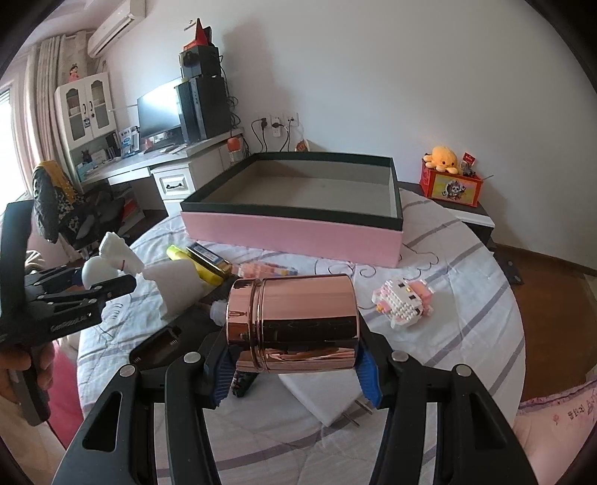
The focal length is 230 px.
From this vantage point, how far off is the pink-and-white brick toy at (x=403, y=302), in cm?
Around 16.4cm.

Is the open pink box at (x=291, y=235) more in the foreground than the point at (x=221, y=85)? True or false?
True.

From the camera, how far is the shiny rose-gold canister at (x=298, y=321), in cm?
Around 8.5cm.

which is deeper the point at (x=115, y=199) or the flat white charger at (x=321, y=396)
The point at (x=115, y=199).

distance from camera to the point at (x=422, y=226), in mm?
Around 282mm.

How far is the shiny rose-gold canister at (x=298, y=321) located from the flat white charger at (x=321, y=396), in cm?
Around 7.4cm.

